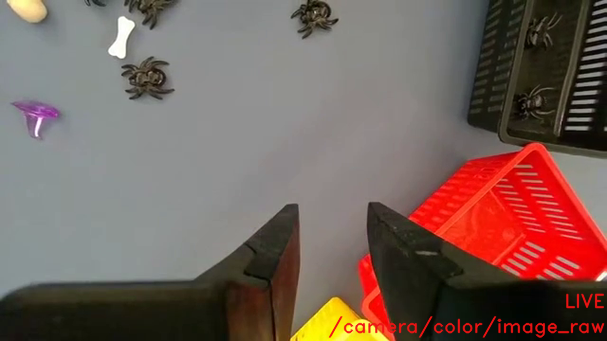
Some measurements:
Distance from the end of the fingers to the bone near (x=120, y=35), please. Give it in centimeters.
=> 18.4cm.
